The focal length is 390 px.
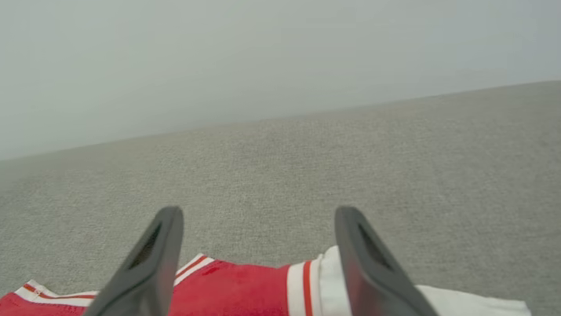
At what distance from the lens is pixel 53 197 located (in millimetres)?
393

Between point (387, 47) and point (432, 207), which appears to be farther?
point (387, 47)

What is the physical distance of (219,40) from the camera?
24.15 inches

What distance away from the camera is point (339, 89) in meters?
0.644

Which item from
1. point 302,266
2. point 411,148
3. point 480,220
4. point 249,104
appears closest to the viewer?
point 302,266

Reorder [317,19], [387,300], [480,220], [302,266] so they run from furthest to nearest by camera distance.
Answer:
1. [317,19]
2. [480,220]
3. [302,266]
4. [387,300]

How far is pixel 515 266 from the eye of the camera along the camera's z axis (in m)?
0.236

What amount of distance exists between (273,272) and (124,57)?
1.806 feet

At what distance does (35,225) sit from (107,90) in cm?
37.4

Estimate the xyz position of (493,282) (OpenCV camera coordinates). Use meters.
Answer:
(0.127, 0.074, 0.228)

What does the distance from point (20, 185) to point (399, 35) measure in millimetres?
556

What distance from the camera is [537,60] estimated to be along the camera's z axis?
60.1cm

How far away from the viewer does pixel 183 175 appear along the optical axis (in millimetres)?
383

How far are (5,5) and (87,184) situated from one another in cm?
41.0

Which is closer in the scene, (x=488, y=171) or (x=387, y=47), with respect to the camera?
(x=488, y=171)

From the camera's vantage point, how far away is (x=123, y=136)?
72.0 centimetres

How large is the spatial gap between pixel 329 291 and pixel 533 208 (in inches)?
6.72

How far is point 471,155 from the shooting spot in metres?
0.335

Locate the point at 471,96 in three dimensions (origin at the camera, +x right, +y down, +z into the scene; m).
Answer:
(0.211, -0.068, 0.445)

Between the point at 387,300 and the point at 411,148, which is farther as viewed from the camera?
the point at 411,148

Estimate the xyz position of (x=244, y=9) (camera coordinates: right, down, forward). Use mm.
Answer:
(-54, -220, 588)

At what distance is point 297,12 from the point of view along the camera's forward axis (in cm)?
58.6

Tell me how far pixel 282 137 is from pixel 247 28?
0.256 meters
